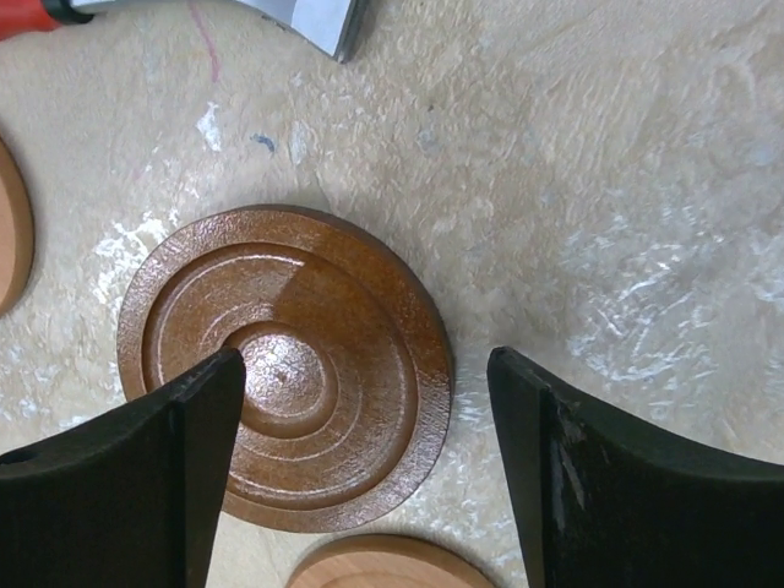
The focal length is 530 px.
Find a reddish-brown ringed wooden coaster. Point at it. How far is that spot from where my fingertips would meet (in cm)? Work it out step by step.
Where the fingertips would meet: at (365, 357), depth ≈ 15.0 cm
Reddish-brown ringed wooden coaster: at (268, 281), depth ≈ 15.8 cm
Ahead = object depth − fingertip depth = 15.8 − 15.0 = 0.8 cm
Right of the fingertips ≈ -2.9 cm
Down from the fingertips ≈ -2.2 cm
Total distance = √(ahead² + right² + down²) = √(0.8² + (-2.9)² + (-2.2)²) = 3.7 cm
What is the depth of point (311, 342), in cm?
16.2
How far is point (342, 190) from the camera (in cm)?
15.4
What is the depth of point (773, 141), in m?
0.128
